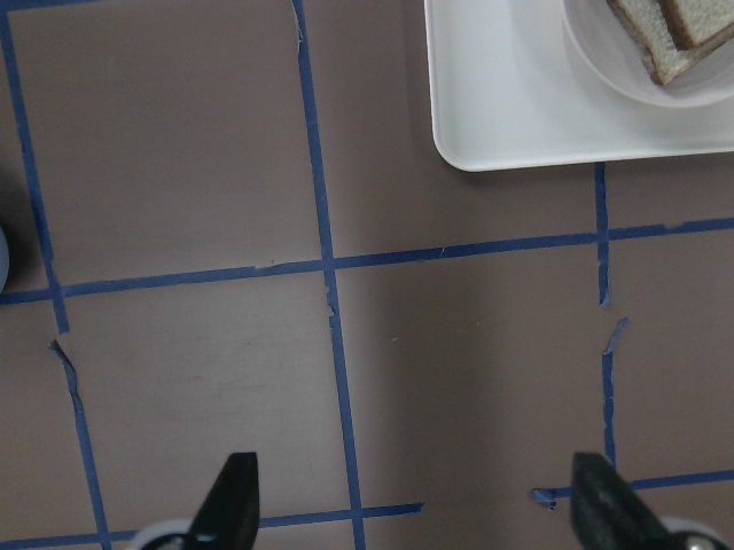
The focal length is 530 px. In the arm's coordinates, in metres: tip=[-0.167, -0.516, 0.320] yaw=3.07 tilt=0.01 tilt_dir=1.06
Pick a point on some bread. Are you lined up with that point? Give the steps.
Bread: at (696, 22)
Going straight down, the gripper lands at: (386, 299)
Offset right in the picture ≈ 0.242 m
Offset up in the picture ≈ 0.220 m
Picture right, in the arm's axes = (cos(yaw), sin(yaw)) = (cos(3.07), sin(3.07)) = (-0.997, 0.072)
Picture up, in the arm's axes = (-sin(yaw), cos(yaw)) = (-0.072, -0.997)
Move = offset right × picture right + offset up × picture up = 0.242 × (-0.997, 0.072) + 0.220 × (-0.072, -0.997) = (-0.257, -0.202) m
New position = tip + move = (-0.167, -0.516) + (-0.257, -0.202) = (-0.424, -0.718) m
Distance to move = √((-0.257)² + (-0.202)²) = 0.327 m
Lined up (within 0.02 m)? 0.327 ≥ 0.02, so no
